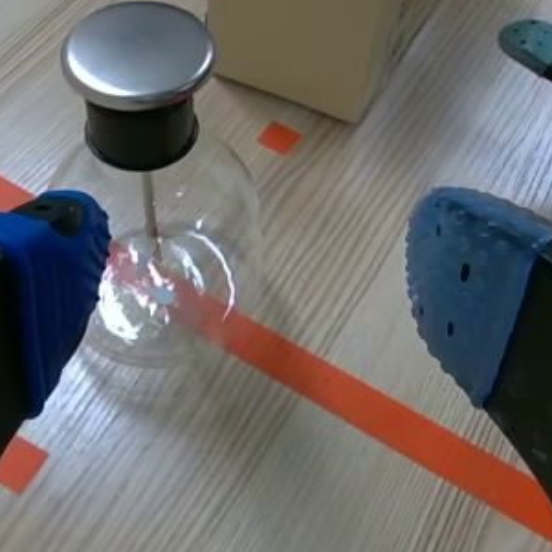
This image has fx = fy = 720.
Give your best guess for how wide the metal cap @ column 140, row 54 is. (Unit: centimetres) 4.7
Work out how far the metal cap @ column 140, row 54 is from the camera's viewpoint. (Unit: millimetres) 229
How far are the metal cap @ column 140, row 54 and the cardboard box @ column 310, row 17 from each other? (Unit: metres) 0.163
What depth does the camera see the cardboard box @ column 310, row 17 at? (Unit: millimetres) 366
